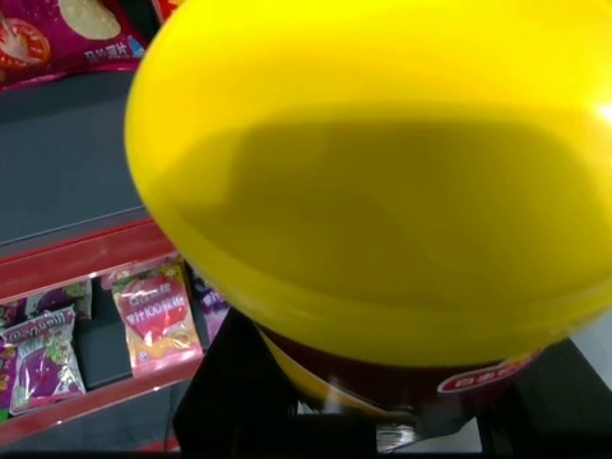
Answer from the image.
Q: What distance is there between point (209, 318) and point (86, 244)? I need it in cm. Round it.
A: 39 centimetres
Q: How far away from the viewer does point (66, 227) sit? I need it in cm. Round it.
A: 35 centimetres
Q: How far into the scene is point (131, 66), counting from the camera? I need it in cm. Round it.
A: 44 centimetres
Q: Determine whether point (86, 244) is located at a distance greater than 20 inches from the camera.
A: no
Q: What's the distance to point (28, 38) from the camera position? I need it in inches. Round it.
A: 15 inches
